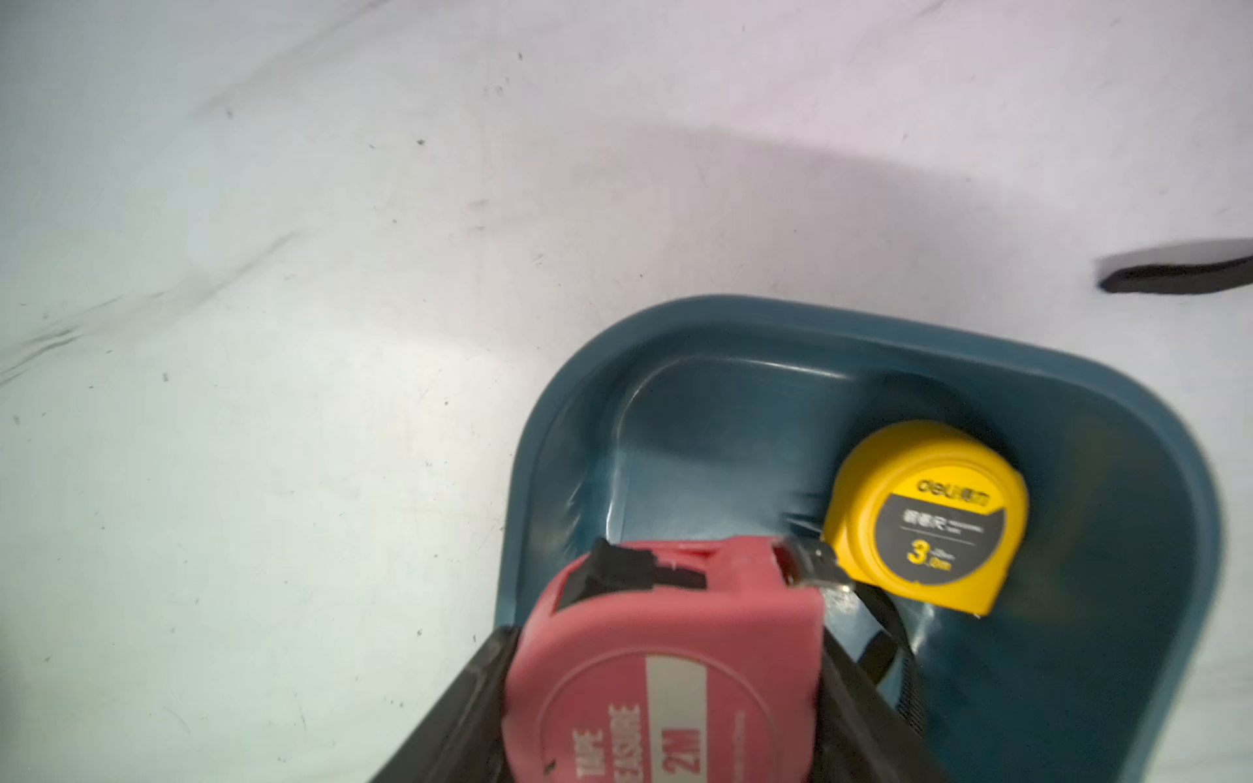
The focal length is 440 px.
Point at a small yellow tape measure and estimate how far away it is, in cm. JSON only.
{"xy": [924, 528], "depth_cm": 13.8}
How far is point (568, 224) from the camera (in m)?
0.15
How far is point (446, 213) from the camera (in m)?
0.15
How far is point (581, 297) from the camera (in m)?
0.15
